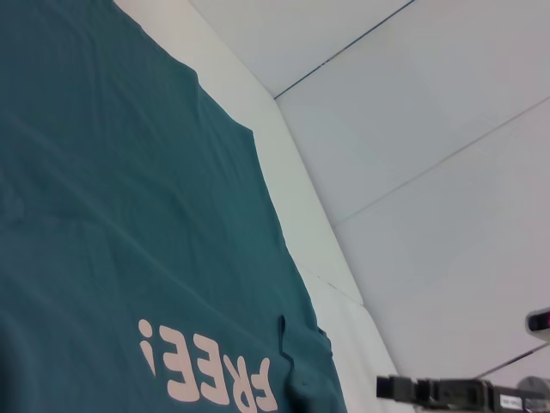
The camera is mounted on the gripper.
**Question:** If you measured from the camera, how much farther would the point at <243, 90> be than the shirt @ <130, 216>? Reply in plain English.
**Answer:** It's 584mm farther away.

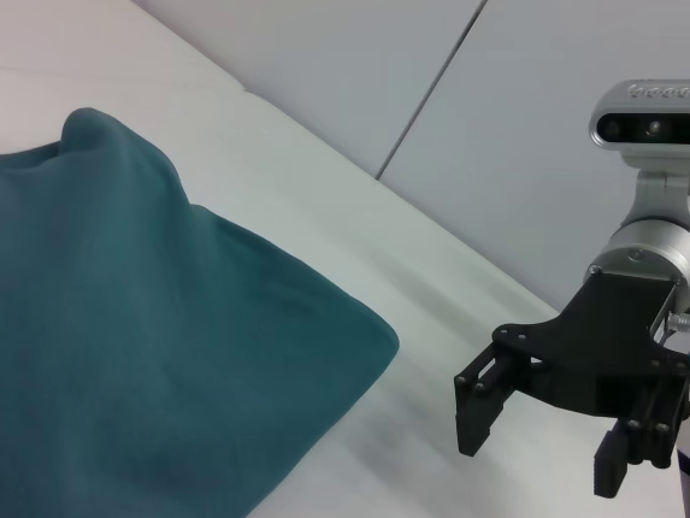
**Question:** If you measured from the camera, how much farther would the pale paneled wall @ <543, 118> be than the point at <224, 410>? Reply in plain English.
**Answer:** It's 409mm farther away.

